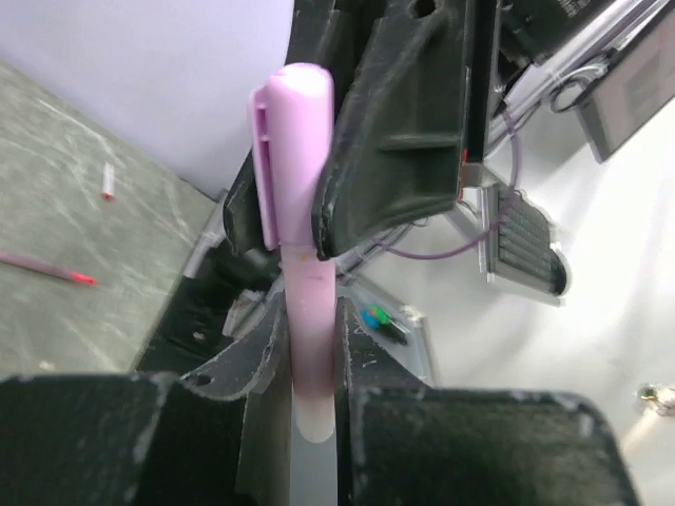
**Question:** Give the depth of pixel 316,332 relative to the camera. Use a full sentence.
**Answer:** Measured from the camera, pixel 316,332 is 11.5 cm away.

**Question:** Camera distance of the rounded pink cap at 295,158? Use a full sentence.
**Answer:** Judging by eye, the rounded pink cap at 295,158 is 9.1 cm from the camera.

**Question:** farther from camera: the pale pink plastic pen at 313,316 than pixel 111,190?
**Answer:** no

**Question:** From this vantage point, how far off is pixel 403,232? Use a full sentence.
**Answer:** Pixel 403,232 sits 81.4 cm from the camera.

